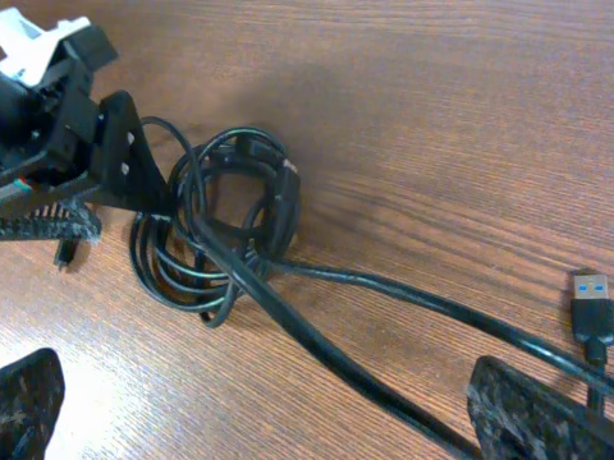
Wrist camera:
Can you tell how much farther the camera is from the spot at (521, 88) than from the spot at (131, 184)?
47 mm.
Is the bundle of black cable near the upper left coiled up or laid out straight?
The bundle of black cable is coiled up.
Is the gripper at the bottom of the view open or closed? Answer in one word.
Open
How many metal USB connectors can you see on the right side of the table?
There is one metal USB connector there.
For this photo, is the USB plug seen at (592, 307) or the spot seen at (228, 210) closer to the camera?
The USB plug.
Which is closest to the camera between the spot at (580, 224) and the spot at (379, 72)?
The spot at (580, 224).
